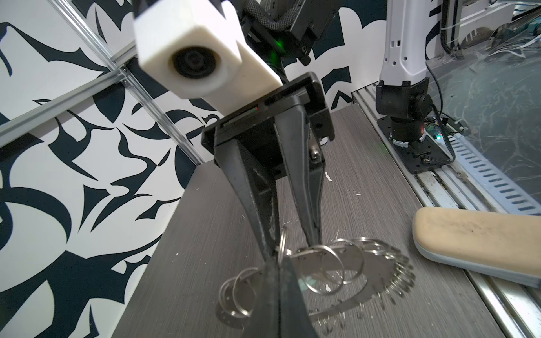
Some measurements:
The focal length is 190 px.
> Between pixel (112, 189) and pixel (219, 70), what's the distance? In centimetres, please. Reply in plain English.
The distance is about 66.7 cm.
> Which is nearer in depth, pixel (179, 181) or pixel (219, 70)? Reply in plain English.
I'd say pixel (219, 70).
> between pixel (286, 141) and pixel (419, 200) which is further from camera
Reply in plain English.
Pixel (419, 200) is the more distant one.
